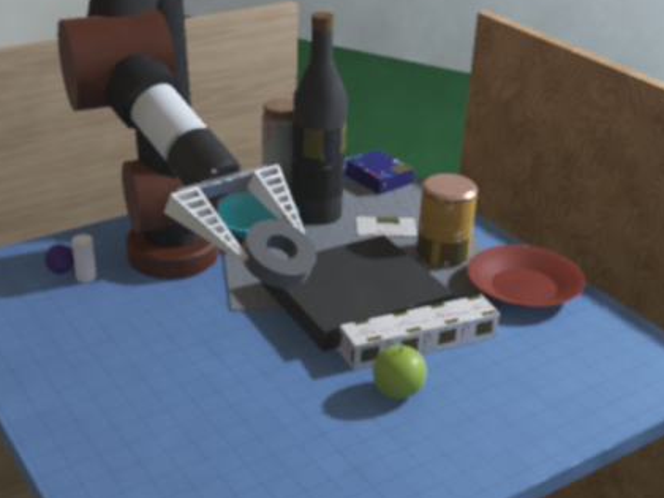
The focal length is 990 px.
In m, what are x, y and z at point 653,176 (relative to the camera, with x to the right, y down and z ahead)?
(0.473, -0.107, 1.474)

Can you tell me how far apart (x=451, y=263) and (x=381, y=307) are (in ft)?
0.598

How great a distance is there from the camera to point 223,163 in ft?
3.208

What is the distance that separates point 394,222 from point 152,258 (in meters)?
0.373

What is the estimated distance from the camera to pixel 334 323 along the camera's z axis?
118.9 cm

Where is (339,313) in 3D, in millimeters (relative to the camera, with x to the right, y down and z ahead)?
(9, 79, 1207)

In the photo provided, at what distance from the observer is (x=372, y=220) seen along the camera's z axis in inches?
58.15

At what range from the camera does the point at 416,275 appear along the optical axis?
1.289m

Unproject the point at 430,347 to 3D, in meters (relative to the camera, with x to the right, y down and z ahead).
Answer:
(0.119, 0.118, 1.197)

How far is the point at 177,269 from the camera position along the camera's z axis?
4.303 ft

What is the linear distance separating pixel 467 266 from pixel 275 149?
33.1cm

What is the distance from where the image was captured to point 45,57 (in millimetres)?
1590

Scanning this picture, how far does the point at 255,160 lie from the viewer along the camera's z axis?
1.916m

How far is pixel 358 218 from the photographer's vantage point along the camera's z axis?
1480mm

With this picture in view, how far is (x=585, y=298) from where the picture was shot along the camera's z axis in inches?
51.97

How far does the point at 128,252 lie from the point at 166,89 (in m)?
0.365
